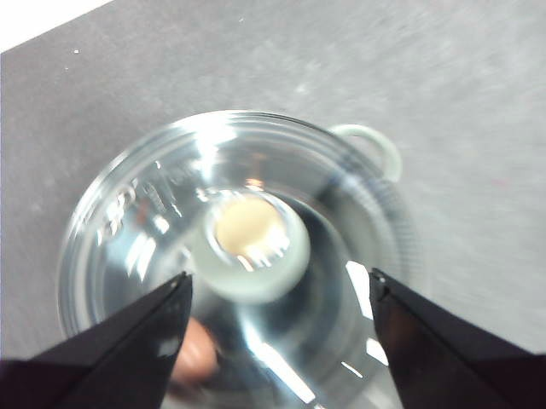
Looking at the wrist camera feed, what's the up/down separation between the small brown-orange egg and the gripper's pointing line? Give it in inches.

5.7 inches down

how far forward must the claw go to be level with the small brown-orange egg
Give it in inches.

5.0 inches

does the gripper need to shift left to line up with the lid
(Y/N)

Y

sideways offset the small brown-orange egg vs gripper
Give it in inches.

2.6 inches left

